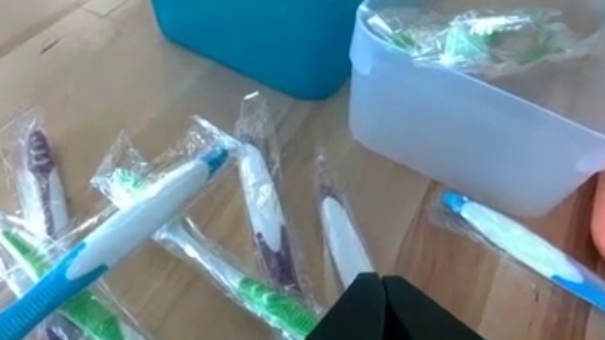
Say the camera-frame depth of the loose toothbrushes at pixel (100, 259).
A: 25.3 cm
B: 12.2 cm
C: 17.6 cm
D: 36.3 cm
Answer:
C
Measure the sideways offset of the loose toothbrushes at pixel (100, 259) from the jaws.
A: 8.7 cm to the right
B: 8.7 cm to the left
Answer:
B
